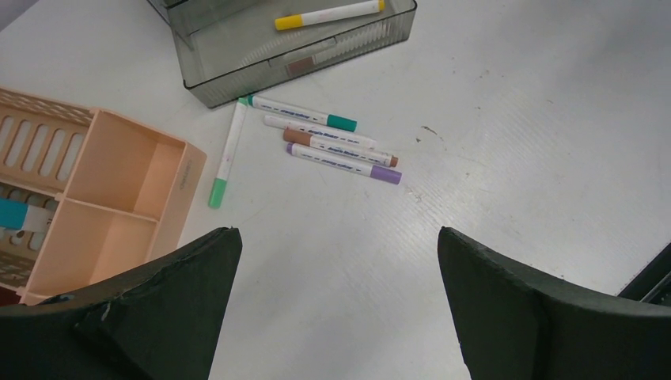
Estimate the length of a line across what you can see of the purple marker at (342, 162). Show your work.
Real size ≈ 12.3 cm
Opposite edges: (286, 147), (401, 179)
Size in pixels = √((401 - 286)² + (179 - 147)²) = 119 px
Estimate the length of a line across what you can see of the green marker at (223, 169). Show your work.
Real size ≈ 12.3 cm
Opposite edges: (213, 207), (244, 99)
Size in pixels = √((244 - 213)² + (207 - 99)²) = 112 px
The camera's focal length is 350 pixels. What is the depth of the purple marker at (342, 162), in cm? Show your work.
Distance from the camera = focal length · real size / size in pixels = 350 · 12.3 / 119 = 36.2 cm
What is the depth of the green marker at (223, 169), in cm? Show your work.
Distance from the camera = focal length · real size / size in pixels = 350 · 12.3 / 112 = 38.4 cm
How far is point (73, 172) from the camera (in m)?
0.288
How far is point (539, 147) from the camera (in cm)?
34.6
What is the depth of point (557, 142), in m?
0.345
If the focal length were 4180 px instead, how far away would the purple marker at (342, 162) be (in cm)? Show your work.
Distance from the camera = focal length · real size / size in pixels = 4180 · 12.3 / 119 = 432.1 cm
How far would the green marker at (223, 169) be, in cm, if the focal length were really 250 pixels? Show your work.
Distance from the camera = focal length · real size / size in pixels = 250 · 12.3 / 112 = 27.5 cm
